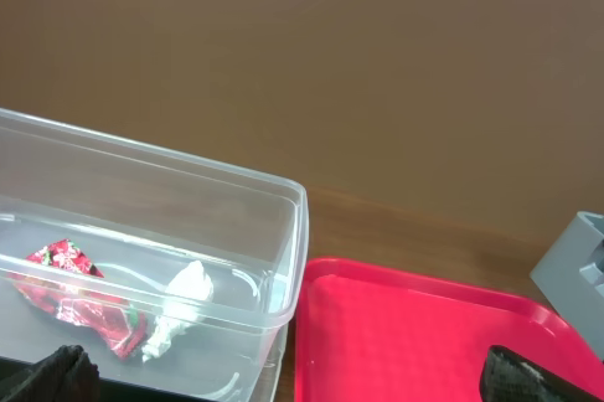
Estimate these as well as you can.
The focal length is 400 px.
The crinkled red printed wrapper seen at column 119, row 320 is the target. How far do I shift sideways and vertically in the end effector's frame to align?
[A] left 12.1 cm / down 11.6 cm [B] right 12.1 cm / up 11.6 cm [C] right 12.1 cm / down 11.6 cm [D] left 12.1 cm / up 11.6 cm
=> A
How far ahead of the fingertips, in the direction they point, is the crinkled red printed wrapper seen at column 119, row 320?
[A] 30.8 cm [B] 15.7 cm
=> B
